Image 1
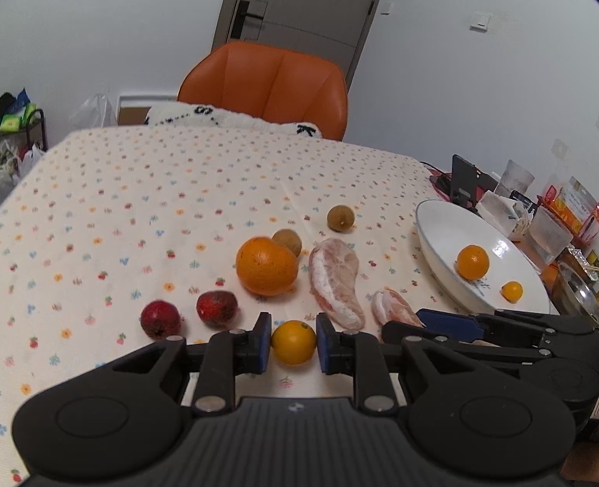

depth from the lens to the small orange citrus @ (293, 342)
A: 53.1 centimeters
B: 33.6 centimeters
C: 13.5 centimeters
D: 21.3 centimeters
C
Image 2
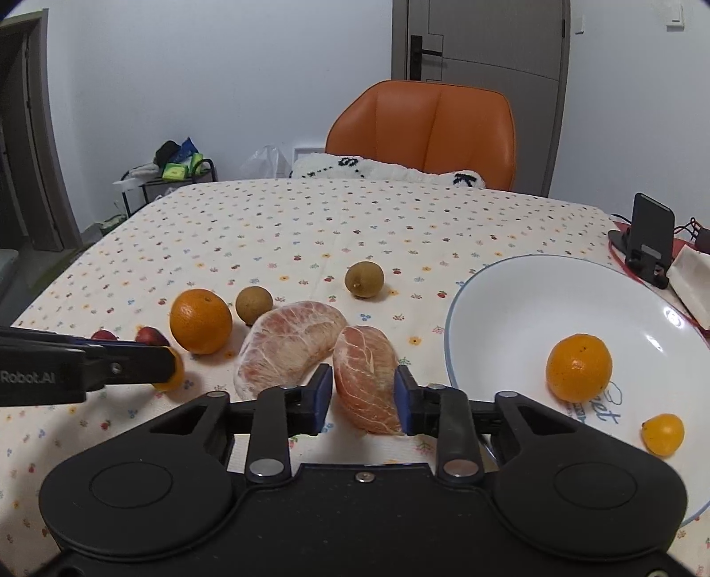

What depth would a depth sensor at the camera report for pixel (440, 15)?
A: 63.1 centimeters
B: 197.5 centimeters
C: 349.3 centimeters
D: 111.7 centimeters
D
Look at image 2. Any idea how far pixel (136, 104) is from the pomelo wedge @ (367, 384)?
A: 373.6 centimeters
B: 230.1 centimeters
B
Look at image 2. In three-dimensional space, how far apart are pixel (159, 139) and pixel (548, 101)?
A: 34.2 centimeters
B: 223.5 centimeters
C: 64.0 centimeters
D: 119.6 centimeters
B
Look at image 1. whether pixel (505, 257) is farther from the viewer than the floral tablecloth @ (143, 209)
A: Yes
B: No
A
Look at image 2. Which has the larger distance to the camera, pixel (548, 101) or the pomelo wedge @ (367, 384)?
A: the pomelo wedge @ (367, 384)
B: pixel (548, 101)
B
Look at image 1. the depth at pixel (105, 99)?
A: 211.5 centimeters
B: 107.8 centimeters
B
